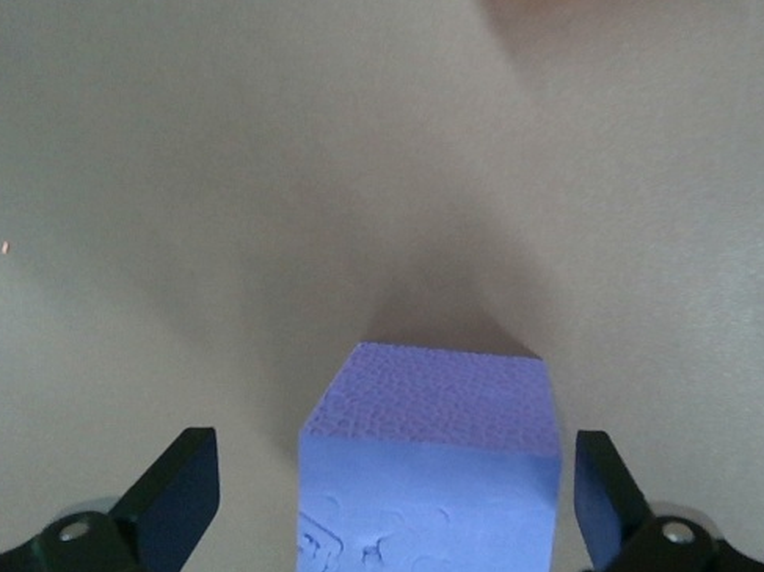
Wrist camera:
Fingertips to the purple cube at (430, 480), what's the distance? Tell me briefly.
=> The purple cube at (430, 480) lies roughly 33 mm from the fingertips.
